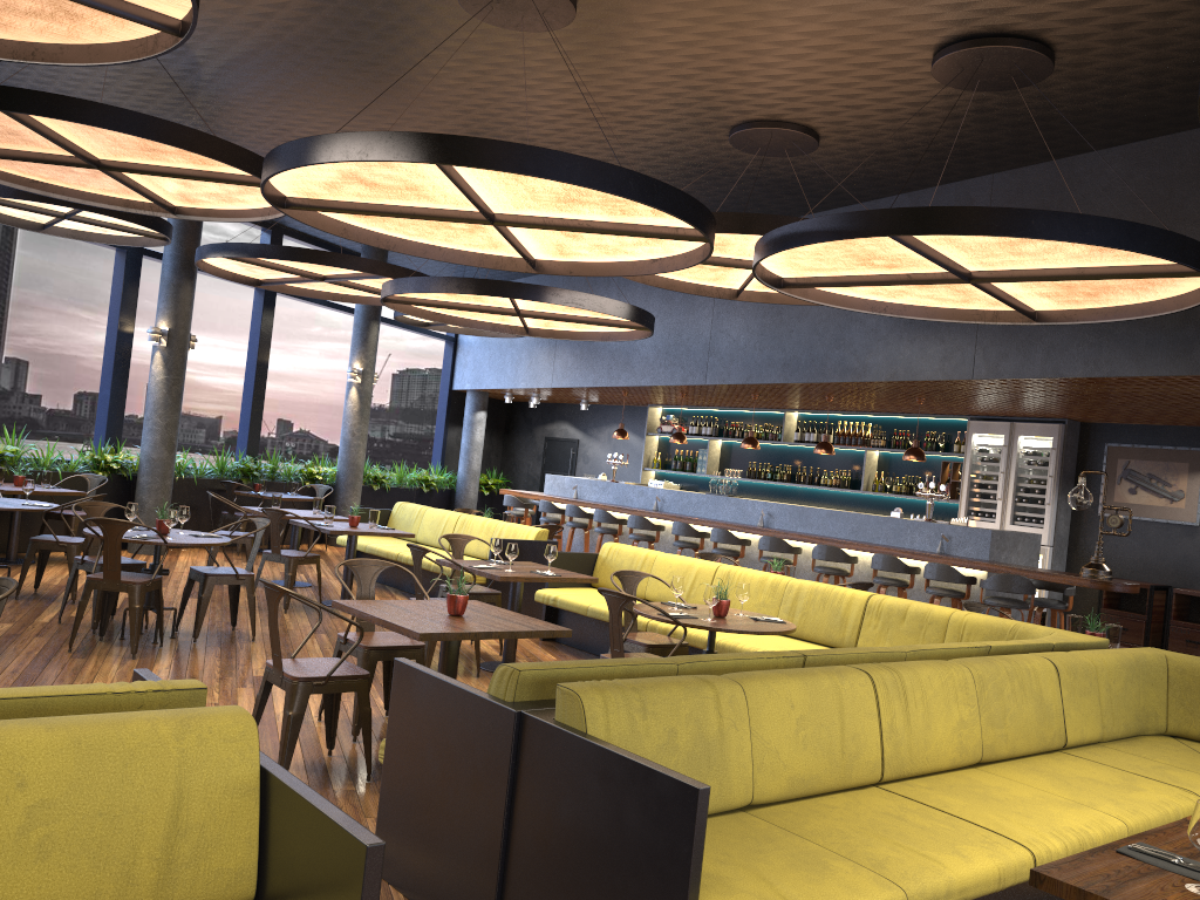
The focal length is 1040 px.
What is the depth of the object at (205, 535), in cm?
778.5
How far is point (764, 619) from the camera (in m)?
6.478
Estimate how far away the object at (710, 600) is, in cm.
620.2
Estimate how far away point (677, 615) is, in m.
6.226
